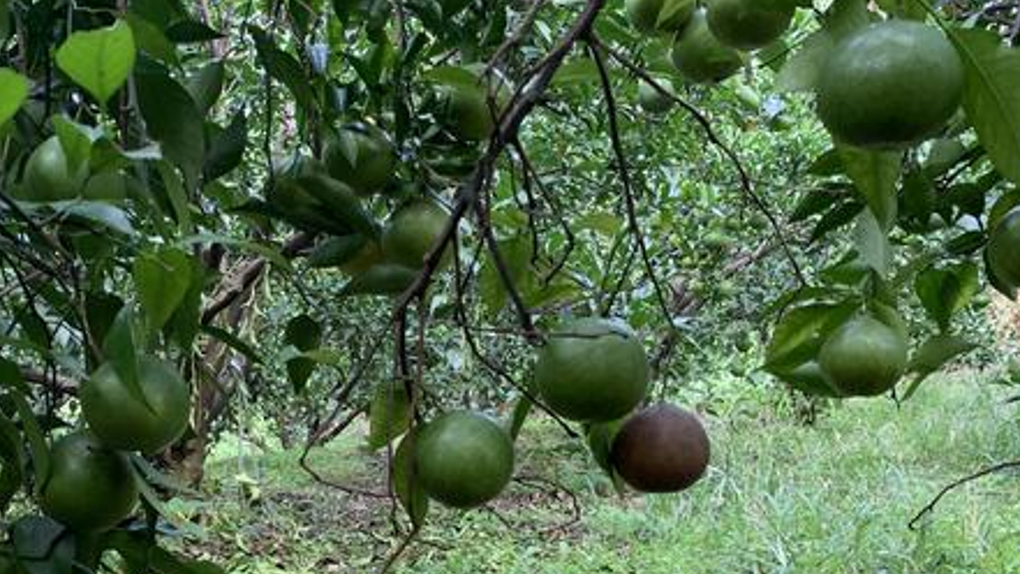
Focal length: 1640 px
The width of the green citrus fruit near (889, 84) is 0.067 metres.
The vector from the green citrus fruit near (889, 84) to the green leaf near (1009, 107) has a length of 0.057 metres.
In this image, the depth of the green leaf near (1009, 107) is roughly 0.725 metres.
